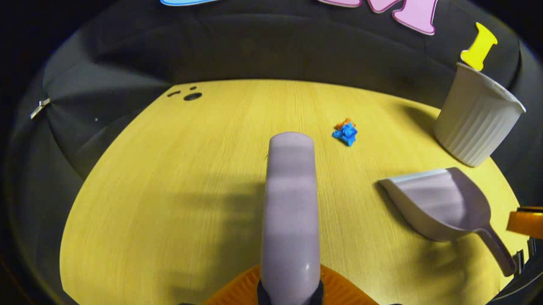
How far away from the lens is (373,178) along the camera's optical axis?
0.268 meters

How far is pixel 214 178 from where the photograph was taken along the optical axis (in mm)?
263

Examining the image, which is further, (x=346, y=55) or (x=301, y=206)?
(x=346, y=55)

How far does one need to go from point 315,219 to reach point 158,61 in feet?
2.286

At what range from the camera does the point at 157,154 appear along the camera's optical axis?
30.5 centimetres

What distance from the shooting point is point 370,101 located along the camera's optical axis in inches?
19.89

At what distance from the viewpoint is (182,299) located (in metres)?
0.127

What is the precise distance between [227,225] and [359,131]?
323 millimetres

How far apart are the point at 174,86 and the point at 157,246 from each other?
24.41 inches

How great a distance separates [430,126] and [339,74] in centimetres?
34.0

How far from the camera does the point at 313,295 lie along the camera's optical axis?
7.7 centimetres

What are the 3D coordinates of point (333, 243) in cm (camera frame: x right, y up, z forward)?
(7.1, -11.8, 18.7)

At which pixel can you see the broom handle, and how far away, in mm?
(290,212), 111 mm

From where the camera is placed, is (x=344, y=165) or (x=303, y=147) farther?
(x=344, y=165)

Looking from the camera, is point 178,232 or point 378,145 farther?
point 378,145

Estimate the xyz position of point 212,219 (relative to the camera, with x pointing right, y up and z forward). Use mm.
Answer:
(-74, -90, 210)

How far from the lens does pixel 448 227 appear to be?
14.1 centimetres

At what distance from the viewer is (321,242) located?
0.621 feet
